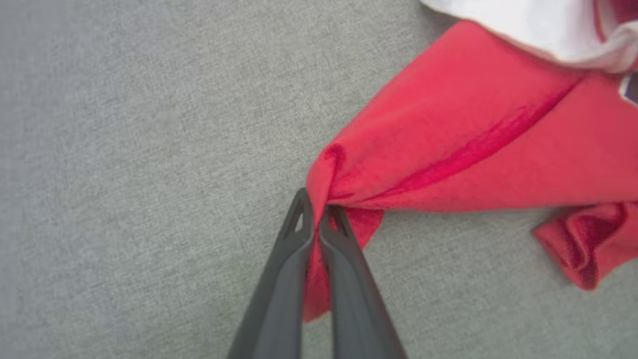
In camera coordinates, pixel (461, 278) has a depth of 13.4 cm.
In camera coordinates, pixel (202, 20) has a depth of 16.2 cm.
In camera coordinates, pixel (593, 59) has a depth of 11.0 cm.
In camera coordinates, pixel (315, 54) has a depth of 15.3 cm.
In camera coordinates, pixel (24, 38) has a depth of 17.1 cm.
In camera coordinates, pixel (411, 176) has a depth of 11.9 cm.
